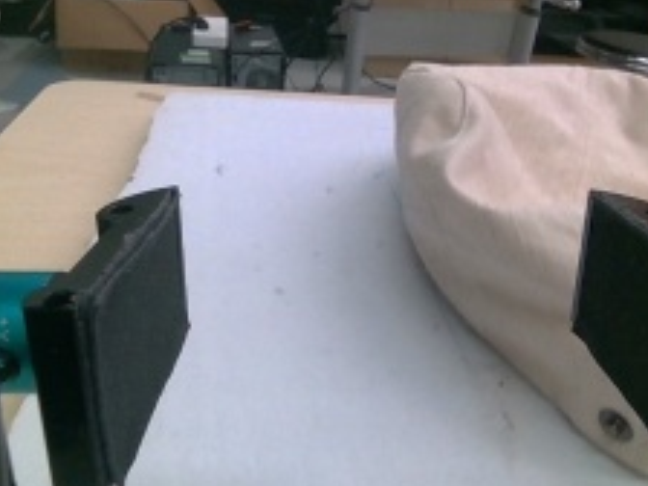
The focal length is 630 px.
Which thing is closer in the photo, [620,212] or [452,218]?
[620,212]

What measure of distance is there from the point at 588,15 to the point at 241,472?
9.750ft

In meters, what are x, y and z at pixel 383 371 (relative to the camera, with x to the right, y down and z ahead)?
(0.020, 0.042, 0.211)

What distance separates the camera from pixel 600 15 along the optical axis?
8.857 ft

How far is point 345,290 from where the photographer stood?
24.7 cm

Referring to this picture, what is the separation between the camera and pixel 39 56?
2.56 m

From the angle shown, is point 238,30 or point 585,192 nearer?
point 585,192

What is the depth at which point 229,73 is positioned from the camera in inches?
63.47

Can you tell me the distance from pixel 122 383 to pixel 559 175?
0.25 metres

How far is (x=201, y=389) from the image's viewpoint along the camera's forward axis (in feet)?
0.65

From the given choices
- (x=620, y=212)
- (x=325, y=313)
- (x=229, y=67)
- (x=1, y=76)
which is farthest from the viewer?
(x=1, y=76)

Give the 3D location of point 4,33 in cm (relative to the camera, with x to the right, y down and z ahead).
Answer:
(-143.6, -94.1, 274.3)

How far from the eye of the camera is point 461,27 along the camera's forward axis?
200.7cm

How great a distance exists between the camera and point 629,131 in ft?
1.05

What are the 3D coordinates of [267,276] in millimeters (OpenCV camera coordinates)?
(-23, 13, 252)

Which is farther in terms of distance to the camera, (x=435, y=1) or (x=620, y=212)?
(x=435, y=1)

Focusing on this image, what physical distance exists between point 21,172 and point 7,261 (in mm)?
92

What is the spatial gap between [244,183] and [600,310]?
0.777 feet

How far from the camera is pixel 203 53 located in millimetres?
1519

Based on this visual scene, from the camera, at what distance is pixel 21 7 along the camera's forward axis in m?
2.69

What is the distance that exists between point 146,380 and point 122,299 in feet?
0.05

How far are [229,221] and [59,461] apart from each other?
21.3 centimetres

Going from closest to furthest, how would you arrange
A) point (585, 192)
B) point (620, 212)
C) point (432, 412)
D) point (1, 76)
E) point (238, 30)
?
point (620, 212) → point (432, 412) → point (585, 192) → point (238, 30) → point (1, 76)
